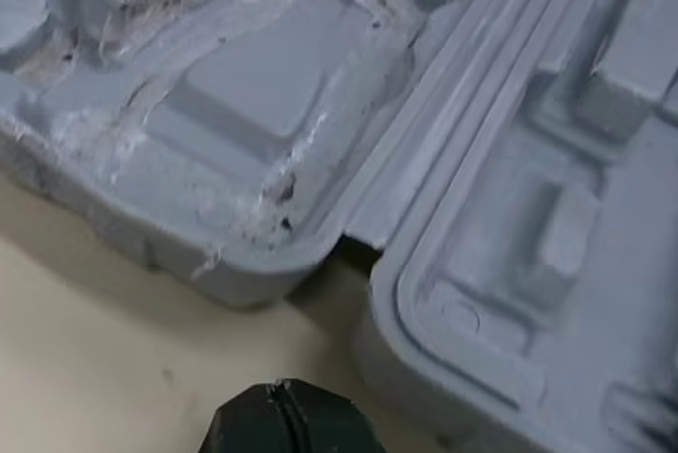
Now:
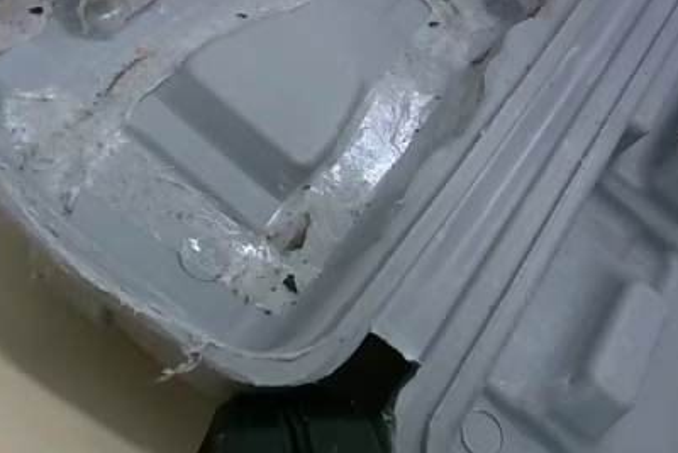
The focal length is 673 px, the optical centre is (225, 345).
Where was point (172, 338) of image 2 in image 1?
moved
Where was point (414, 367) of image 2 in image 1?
moved
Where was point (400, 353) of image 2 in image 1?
moved
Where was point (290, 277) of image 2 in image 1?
moved
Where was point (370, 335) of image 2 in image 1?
moved
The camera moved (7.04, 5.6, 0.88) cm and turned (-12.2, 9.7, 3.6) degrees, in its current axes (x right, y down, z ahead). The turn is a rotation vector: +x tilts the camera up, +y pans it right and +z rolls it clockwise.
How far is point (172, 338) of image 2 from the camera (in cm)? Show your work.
In image 1: it moved, so can't triangulate
Estimated depth ≈ 7.7 cm
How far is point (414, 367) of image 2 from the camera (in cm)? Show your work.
In image 1: it moved, so can't triangulate
Estimated depth ≈ 8.3 cm
